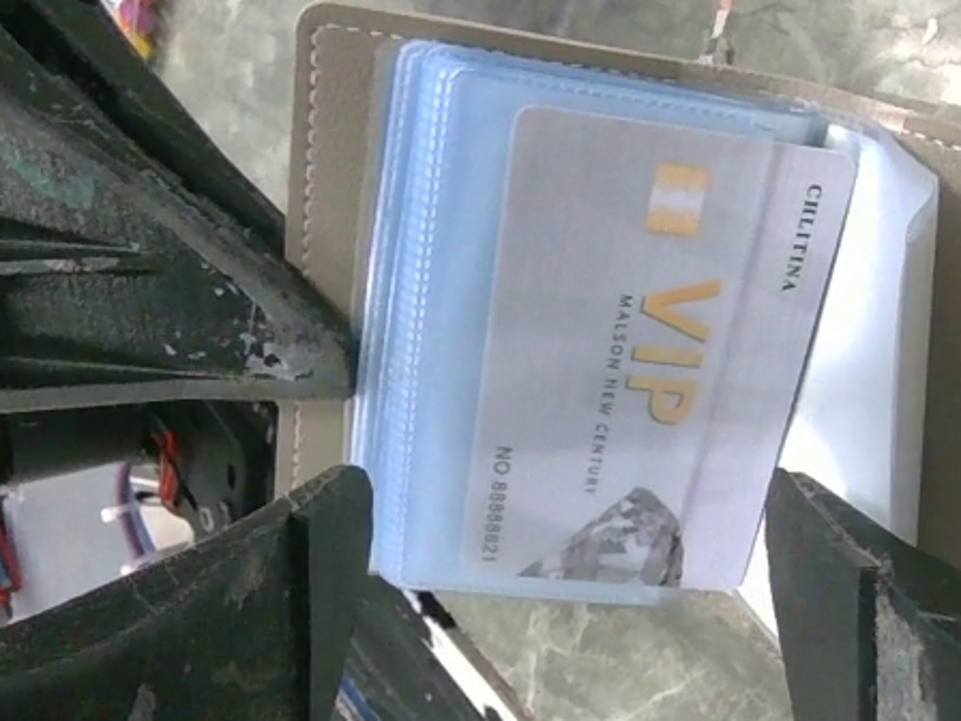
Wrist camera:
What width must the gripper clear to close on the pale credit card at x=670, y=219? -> I'd put it at 5.0 cm.
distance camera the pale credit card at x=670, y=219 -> The camera is 13.8 cm from the pale credit card at x=670, y=219.
